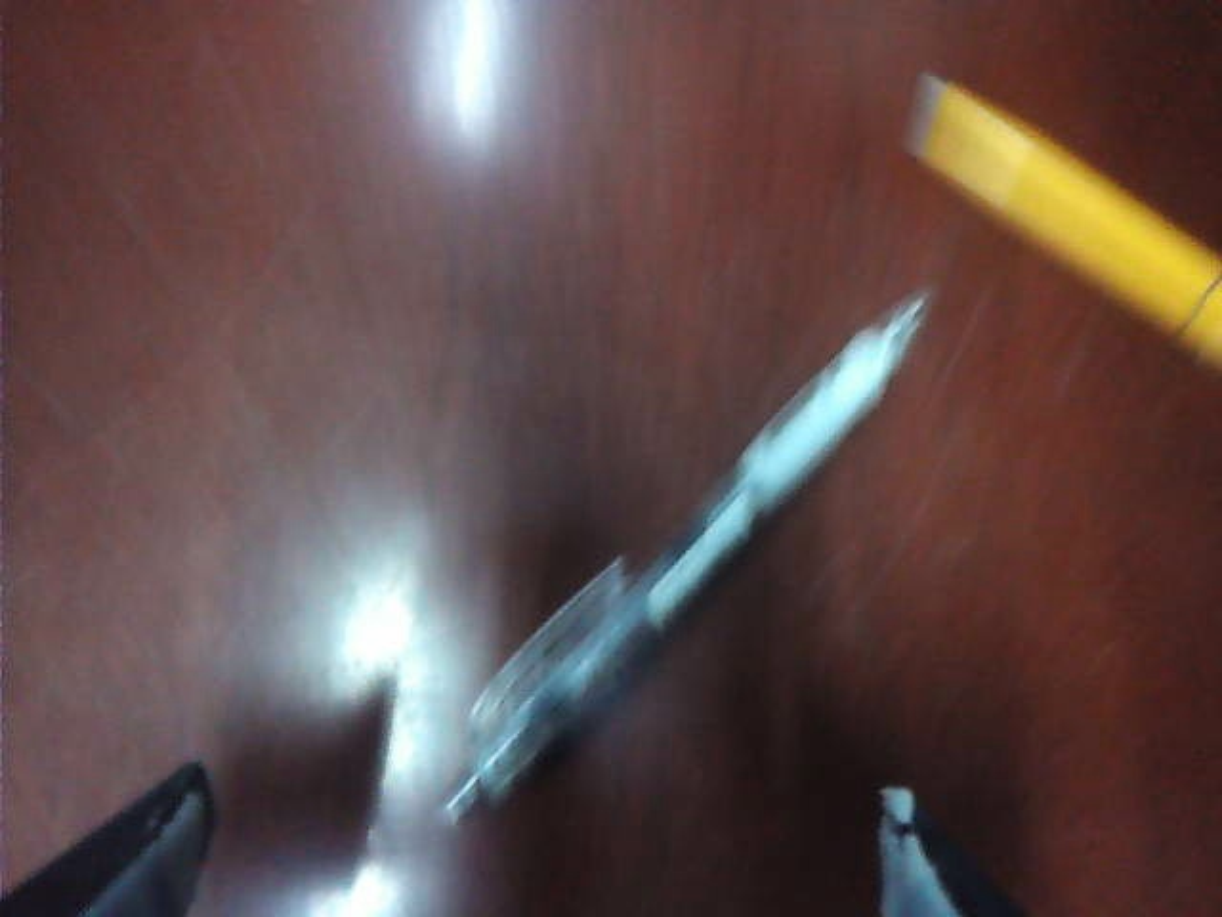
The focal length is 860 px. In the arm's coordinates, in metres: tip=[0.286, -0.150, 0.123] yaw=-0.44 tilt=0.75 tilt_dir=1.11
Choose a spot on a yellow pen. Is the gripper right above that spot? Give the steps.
Yellow pen: at (1070, 211)
Where the gripper would land: (566, 748)
Gap right in the image ≈ 0.111 m
Gap up in the image ≈ 0.121 m
Image right, in the arm's axes = (cos(yaw), sin(yaw)) = (cos(-0.44), sin(-0.44)) = (0.905, -0.426)
Image up, in the arm's axes = (-sin(yaw), cos(yaw)) = (0.426, 0.905)
Move = gap right × image right + gap up × image up = 0.111 × (0.905, -0.426) + 0.121 × (0.426, 0.905) = (0.152, 0.062) m
Goal = tip + move = (0.286, -0.150) + (0.152, 0.062) = (0.438, -0.088) m
Length of the move = √(0.152² + 0.062²) = 0.164 m
Lined up (within 0.02 m)? 0.164 ≥ 0.02, so no
